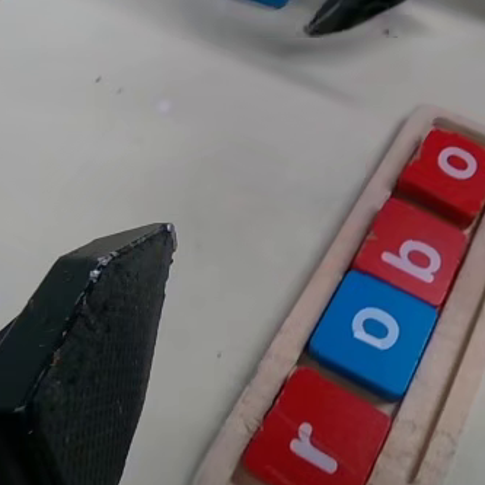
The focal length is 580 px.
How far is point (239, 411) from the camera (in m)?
0.161
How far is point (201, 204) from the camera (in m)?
0.204
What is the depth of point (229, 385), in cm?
16.9
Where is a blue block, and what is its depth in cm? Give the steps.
Position in the image: (372, 332)
Opposite edges: (325, 310), (420, 357)
Span in pixels = sqrt((420 - 325)**2 + (357 - 310)**2) = 106 px
Real span ~ 3.2 cm
Depth = focal length * real span / span in pixels = 580 * 3.2 / 106 = 17.5 cm
